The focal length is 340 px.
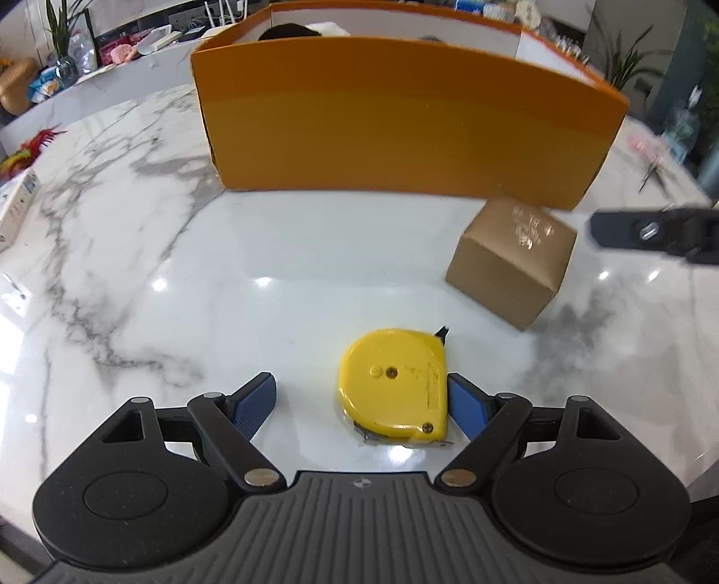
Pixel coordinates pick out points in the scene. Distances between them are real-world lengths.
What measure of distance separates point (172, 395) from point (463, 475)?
0.15 meters

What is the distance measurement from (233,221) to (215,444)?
0.18m

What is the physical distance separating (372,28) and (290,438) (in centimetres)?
39.3

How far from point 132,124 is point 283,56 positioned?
328 mm

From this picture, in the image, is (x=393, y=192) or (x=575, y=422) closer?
(x=575, y=422)

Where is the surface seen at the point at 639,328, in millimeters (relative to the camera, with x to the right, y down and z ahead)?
(206, 20, 185)

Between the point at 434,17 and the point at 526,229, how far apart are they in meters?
0.29

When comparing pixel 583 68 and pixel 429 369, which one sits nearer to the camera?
pixel 429 369

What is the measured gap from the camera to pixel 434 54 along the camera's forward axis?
147 millimetres

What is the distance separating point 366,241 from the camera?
0.21 metres

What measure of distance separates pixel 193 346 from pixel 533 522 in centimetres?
17.7

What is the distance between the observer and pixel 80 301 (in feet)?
0.59

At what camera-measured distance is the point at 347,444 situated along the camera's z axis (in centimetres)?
14.7

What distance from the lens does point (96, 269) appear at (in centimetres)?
19.6

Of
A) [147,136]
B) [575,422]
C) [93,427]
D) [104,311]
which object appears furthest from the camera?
[147,136]

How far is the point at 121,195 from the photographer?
0.24 meters

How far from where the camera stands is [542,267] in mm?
151

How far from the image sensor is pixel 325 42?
0.14m

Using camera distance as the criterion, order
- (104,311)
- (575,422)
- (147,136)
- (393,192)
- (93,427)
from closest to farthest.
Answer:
(575,422)
(93,427)
(104,311)
(393,192)
(147,136)

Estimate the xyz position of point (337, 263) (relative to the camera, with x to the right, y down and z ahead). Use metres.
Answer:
(-0.014, -0.023, 0.202)

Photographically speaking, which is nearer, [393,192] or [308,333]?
[308,333]

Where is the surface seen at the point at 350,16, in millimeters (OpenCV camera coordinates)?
(-11, -311, 268)

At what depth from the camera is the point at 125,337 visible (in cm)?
16.9
